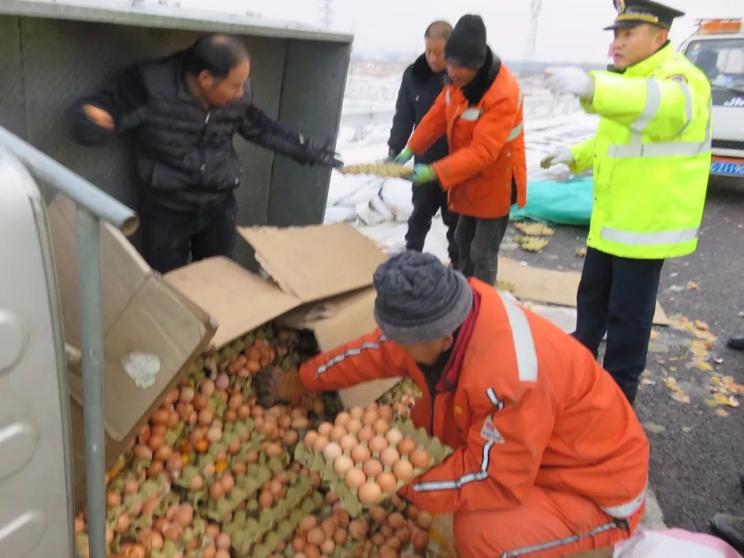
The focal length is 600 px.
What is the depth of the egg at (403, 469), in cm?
174.8
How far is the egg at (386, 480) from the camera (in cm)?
172.8
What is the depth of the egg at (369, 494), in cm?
171.4
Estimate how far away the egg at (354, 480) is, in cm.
174.4
